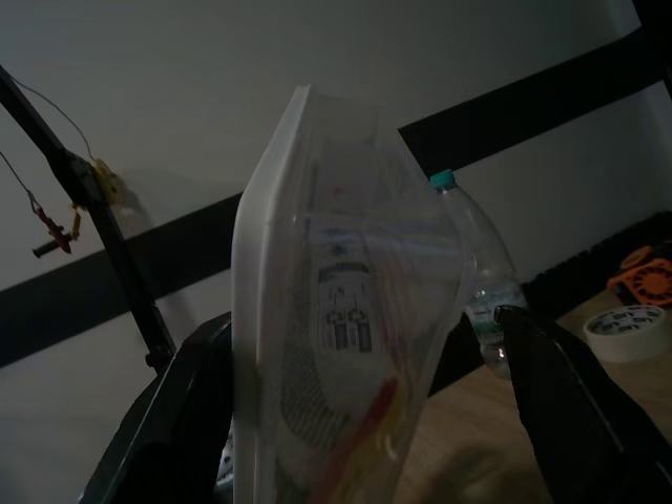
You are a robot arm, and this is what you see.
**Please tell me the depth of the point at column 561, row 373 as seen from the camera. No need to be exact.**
0.08 metres

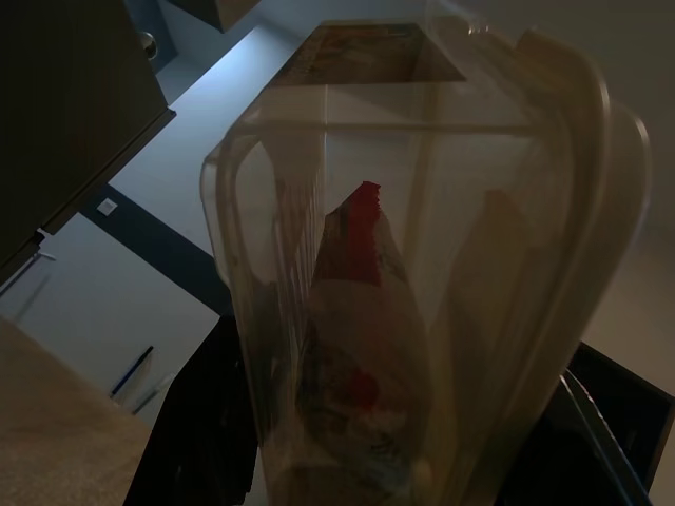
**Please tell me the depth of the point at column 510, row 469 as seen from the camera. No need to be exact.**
0.07 metres

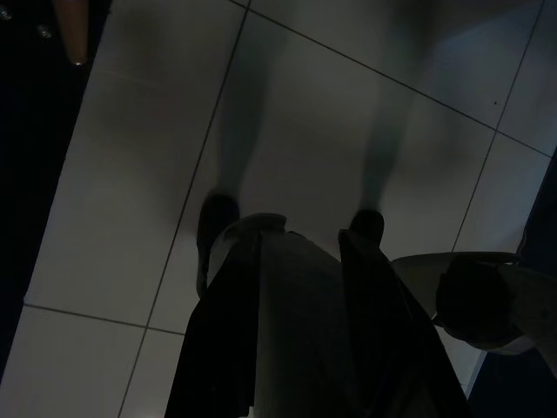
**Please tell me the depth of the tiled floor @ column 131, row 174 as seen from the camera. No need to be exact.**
0.54 metres

